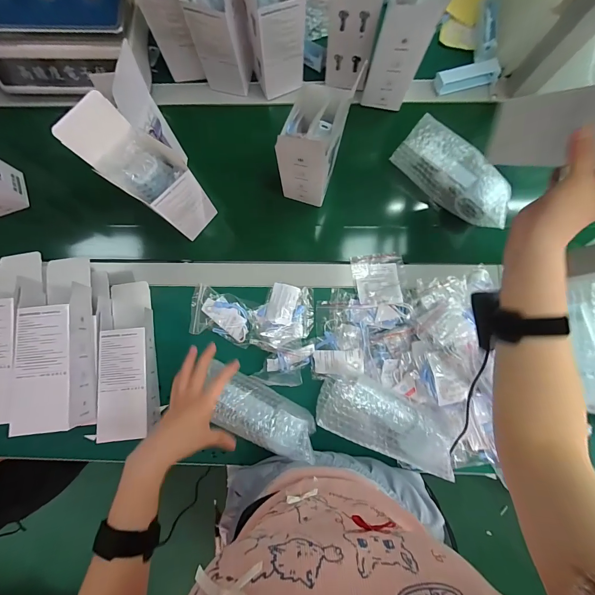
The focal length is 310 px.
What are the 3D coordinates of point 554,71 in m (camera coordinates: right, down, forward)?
(0.408, -0.360, 0.494)

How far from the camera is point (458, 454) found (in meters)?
0.508

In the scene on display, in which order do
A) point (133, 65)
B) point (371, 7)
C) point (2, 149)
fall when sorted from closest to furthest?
1. point (133, 65)
2. point (371, 7)
3. point (2, 149)

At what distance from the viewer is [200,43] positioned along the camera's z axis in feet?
1.540

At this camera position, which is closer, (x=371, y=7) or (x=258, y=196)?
(x=371, y=7)

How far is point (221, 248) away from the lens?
0.825 metres

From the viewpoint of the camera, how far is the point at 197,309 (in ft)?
1.719

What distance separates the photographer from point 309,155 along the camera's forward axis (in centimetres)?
40.1

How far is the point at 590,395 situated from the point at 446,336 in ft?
0.667

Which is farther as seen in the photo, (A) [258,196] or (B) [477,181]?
(A) [258,196]

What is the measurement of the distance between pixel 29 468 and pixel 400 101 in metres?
1.092

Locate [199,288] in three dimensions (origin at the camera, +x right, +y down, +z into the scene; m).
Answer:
(-0.170, -0.016, 0.527)

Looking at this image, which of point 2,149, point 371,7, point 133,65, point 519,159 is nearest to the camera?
point 133,65

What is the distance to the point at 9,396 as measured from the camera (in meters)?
0.387

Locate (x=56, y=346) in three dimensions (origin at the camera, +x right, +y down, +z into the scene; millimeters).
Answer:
(-316, 64, 396)

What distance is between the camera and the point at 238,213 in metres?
0.801

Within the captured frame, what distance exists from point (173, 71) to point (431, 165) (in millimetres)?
480

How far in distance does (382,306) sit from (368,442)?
206mm

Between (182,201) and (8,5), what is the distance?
0.438m

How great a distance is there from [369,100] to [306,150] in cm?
25.6

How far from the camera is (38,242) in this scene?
2.276ft

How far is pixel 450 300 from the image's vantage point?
500mm

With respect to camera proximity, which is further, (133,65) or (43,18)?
(43,18)
